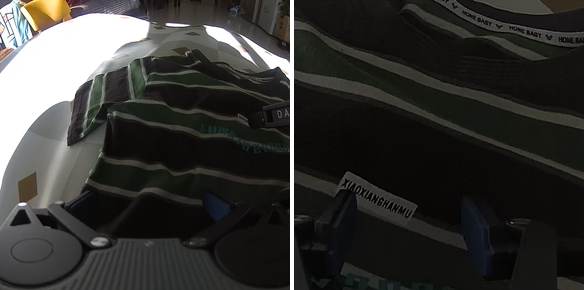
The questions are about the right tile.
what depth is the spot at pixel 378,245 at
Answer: 17.4 cm
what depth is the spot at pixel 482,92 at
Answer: 20.8 cm
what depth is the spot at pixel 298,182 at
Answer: 18.3 cm
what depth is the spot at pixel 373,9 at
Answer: 22.1 cm
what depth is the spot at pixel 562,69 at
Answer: 20.8 cm
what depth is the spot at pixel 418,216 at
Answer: 17.9 cm
